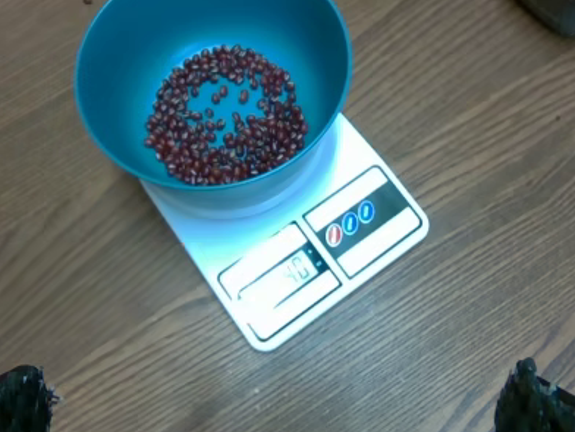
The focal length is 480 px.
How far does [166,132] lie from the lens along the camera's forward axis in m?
0.336

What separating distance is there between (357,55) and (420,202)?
0.458 ft

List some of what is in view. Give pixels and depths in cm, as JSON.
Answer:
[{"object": "scale", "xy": [374, 225], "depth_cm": 33.7}]

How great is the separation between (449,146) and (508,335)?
0.483 ft

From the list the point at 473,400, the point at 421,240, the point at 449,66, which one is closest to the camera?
the point at 473,400

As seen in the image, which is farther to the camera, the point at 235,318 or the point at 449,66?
the point at 449,66

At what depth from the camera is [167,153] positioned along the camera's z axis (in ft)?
1.086

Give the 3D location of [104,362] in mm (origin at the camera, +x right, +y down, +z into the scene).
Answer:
(-129, 103, 331)

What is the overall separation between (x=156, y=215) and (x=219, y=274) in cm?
7.8

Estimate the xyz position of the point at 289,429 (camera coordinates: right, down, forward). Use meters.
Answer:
(0.001, 0.141, 0.312)

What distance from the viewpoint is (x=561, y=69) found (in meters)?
0.393

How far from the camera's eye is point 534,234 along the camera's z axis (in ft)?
1.144

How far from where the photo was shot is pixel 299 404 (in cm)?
31.7

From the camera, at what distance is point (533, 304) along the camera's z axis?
0.332 meters

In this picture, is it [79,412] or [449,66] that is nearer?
[79,412]

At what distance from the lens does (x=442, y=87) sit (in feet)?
1.287

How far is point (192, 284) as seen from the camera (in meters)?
0.347

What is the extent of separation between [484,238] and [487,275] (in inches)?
1.07
